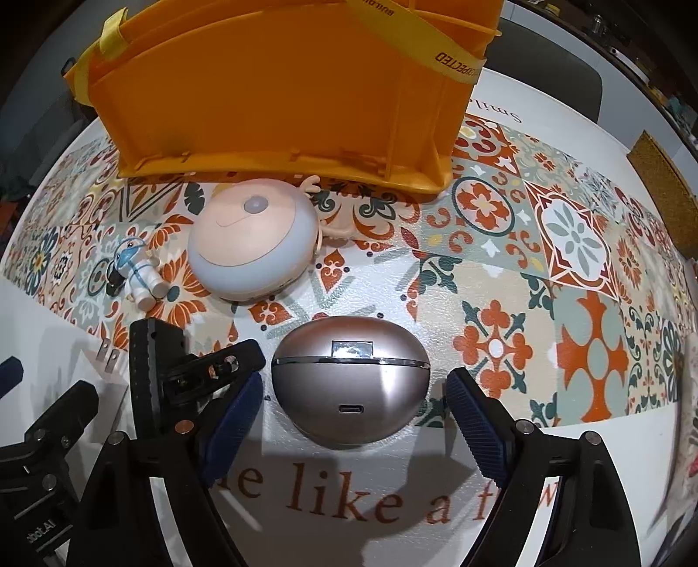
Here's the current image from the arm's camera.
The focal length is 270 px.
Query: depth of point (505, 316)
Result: Roughly 134 mm.
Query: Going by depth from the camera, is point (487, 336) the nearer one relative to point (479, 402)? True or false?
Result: false
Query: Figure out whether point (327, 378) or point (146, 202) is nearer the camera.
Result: It looks like point (327, 378) is nearer.
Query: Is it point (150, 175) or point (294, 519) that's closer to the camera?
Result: Going with point (294, 519).
